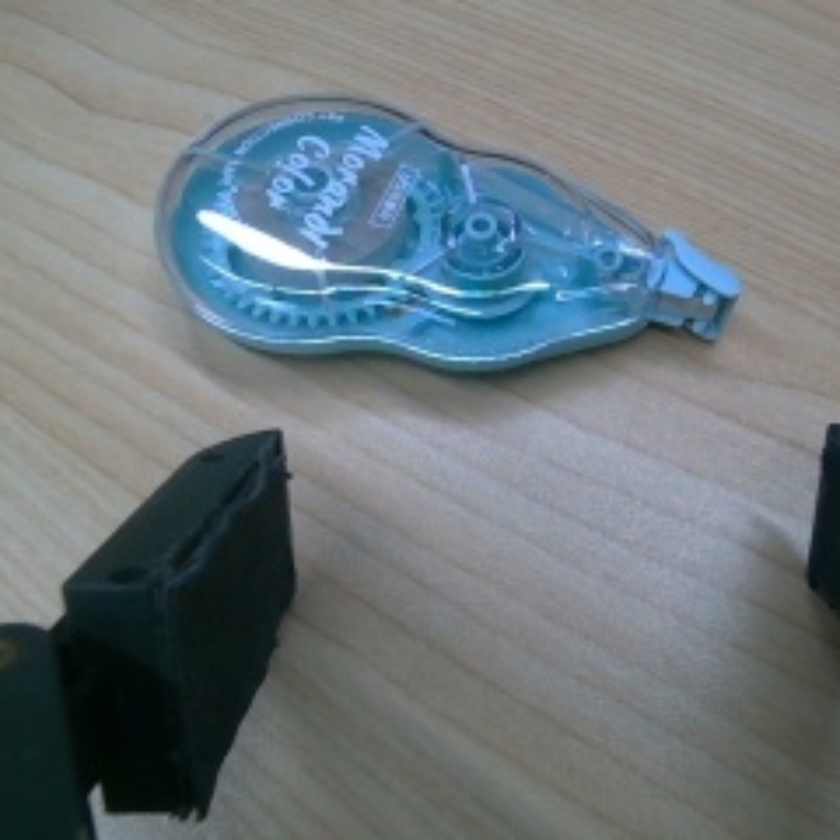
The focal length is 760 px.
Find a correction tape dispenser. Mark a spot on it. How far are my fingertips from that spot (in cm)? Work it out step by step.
Where the fingertips would meet: at (545, 463), depth ≈ 11.2 cm
Correction tape dispenser: at (428, 246), depth ≈ 11.8 cm
Ahead = object depth − fingertip depth = 11.8 − 11.2 = 0.6 cm
Right of the fingertips ≈ -1.8 cm
Down from the fingertips ≈ -3.3 cm
Total distance = √(ahead² + right² + down²) = √(0.6² + (-1.8)² + (-3.3)²) = 3.8 cm
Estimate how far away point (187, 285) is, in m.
0.120
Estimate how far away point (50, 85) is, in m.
0.159
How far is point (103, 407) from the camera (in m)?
0.119
